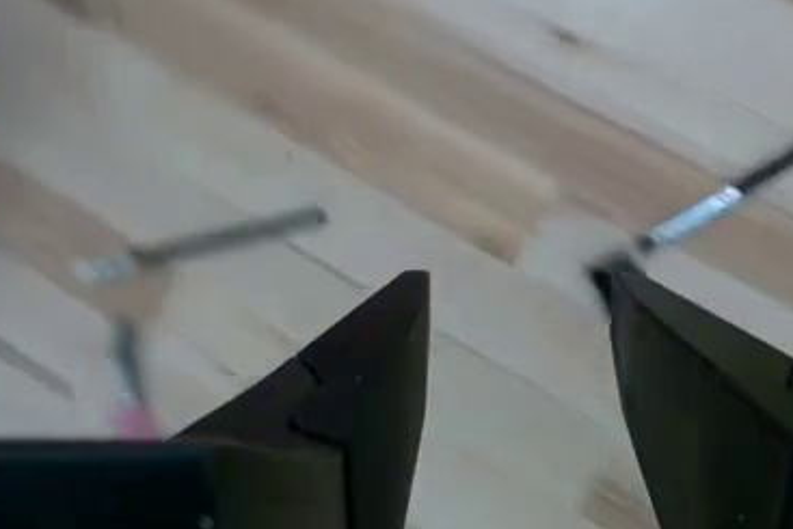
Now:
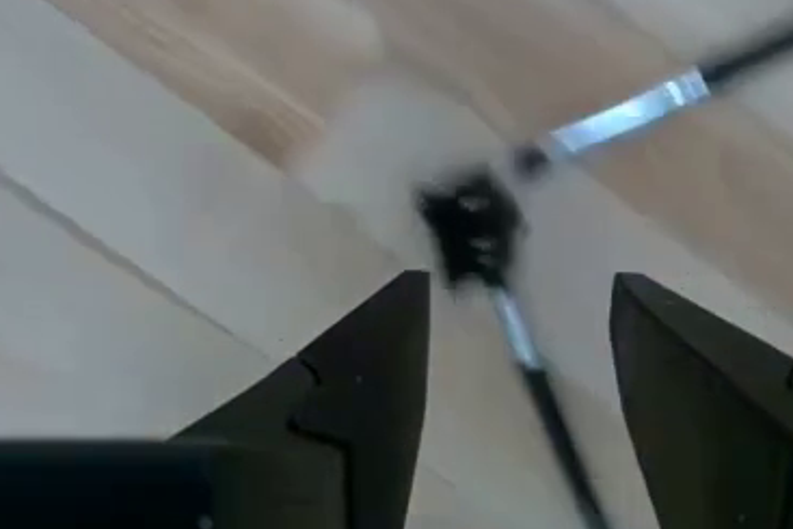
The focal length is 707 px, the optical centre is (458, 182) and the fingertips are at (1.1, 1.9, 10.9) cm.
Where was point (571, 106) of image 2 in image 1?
[664, 212]
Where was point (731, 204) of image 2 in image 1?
[770, 258]
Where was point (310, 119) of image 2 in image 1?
[522, 236]
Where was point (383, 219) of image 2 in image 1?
[572, 288]
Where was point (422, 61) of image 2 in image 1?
[580, 198]
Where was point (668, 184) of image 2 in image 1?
[734, 252]
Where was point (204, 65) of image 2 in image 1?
[460, 213]
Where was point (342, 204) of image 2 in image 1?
[546, 281]
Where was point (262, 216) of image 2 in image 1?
[502, 293]
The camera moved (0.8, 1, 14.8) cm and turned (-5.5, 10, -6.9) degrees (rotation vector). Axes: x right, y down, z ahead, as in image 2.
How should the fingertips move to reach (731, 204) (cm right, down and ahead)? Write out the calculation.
Same point in image 1: (770, 258)
Lens distortion: small
Without the rotation = (770, 258) rotated by (5.5, -10, 6.9) degrees = (624, 215)
Disparity in x = 624 - 731 = -107 px
Pixels from centre = 624 - 458 = 166 px
Depth = (focal length * move right - pixels from centre * move ahead) / disparity = (707 * 0.8 - 166 * 14.8) / (-107) = (565.6 - 2456.8) / (-107) = -1891.2 / (-107) = 17.7 cm
Right of the camera = (x - centre x) * depth / focal length = (731 - 458) * 17.7 / 707 = 6.8 cm
Down from the camera = (y - centre y) * depth / focal length = (204 - 182) * 17.7 / 707 = 0.6 cm
From the fingertips = (right, down, depth) - fingertips = (6.8, 0.6, 17.7) - (1.1, 1.9, 10.9) = (5.7, -1.3, 6.8) cm
If I closed now, would that point be between the fingertips? no
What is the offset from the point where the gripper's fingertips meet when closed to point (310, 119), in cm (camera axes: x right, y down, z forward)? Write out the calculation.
Same point in image 1: (522, 236)
Lens distortion: small
Without the rotation = (522, 236) rotated by (5.5, -10, 6.9) degrees = (396, 168)
Disparity in x = 396 - 310 = 86 px
Pixels from centre = 396 - 458 = -62 px
Depth = (focal length * move right - pixels from centre * move ahead) / disparity = (707 * 0.8 - (-62) * 14.8) / 86 = (565.6 - (-917.6)) / 86 = 1483.2 / 86 = 17.2 cm
Right of the camera = (x - centre x) * depth / focal length = (310 - 458) * 17.2 / 707 = -3.6 cm
Down from the camera = (y - centre y) * depth / focal length = (119 - 182) * 17.2 / 707 = -1.5 cm
From the fingertips = (right, down, depth) - fingertips = (-3.6, -1.5, 17.2) - (1.1, 1.9, 10.9) = (-4.7, -3.4, 6.3) cm
If I closed now, would that point be between the fingertips? no
